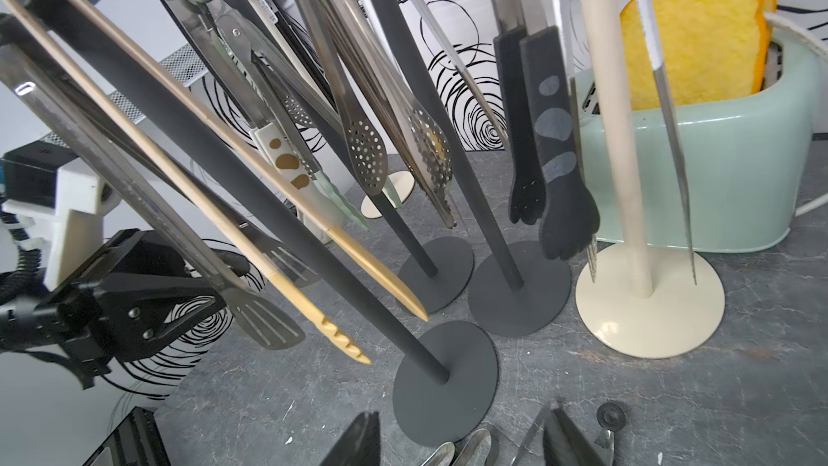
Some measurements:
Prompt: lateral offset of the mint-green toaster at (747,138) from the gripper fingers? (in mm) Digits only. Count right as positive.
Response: +221

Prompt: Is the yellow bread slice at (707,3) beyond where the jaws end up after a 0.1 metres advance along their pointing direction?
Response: yep

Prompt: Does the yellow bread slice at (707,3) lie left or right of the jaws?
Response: right

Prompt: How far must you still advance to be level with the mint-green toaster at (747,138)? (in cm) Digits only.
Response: 20.3

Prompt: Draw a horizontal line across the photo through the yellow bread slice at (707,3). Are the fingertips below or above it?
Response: below

